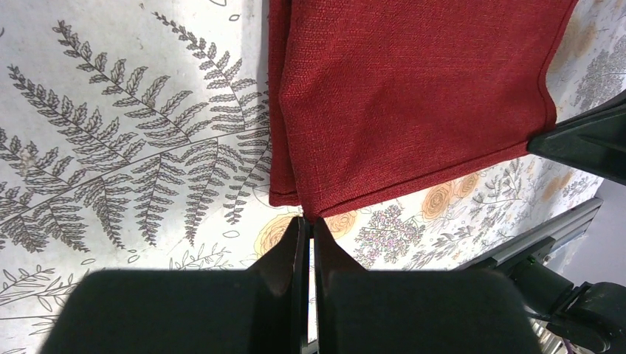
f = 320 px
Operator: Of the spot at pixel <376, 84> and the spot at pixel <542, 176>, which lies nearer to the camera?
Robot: the spot at pixel <376, 84>
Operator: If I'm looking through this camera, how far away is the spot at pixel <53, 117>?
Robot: approximately 106 mm
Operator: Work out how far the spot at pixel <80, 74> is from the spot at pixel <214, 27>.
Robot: approximately 49 mm
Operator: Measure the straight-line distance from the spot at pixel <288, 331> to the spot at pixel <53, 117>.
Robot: approximately 109 mm
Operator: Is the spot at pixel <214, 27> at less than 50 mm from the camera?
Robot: no
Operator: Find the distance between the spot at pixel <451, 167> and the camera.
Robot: approximately 225 mm
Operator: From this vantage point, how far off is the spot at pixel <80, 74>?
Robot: approximately 105 mm
